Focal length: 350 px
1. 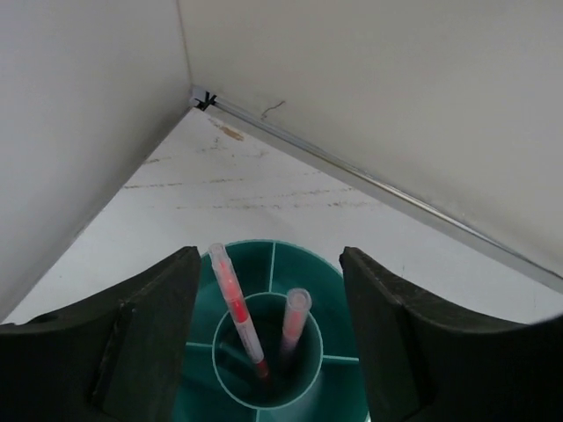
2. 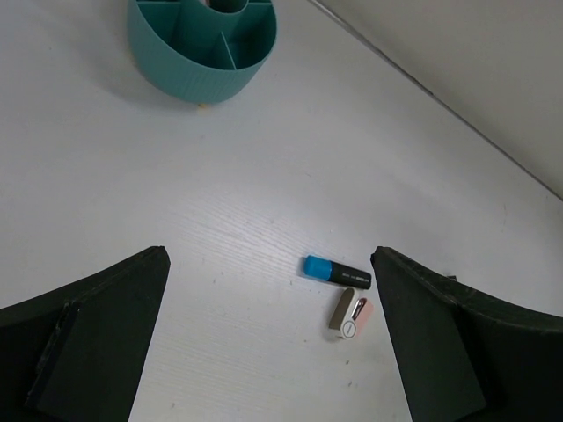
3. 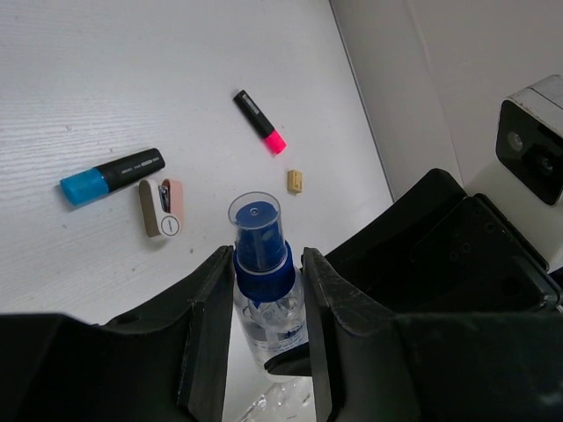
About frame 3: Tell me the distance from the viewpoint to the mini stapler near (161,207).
34.7 centimeters.
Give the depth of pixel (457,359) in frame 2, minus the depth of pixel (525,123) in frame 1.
-20.2 centimeters.
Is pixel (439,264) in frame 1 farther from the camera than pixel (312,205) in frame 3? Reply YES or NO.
NO.
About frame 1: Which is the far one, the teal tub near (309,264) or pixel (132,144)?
Pixel (132,144).
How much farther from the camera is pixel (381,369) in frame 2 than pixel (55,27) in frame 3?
14.2 centimeters.
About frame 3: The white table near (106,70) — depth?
35.5 centimeters.
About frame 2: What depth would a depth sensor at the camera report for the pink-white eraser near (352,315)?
43.4 centimeters.
